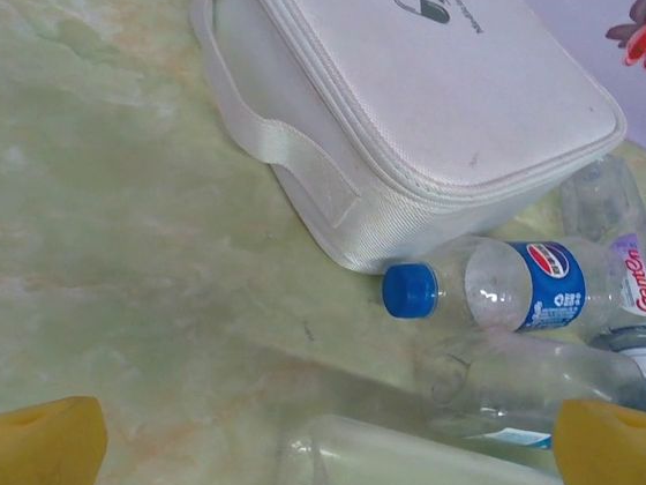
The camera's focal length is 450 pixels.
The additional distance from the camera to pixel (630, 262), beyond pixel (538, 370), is 8.2 centimetres.
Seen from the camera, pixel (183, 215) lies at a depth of 25.3 centimetres.
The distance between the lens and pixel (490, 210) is 26.1 centimetres.
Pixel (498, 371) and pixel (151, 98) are 25.3 centimetres apart.
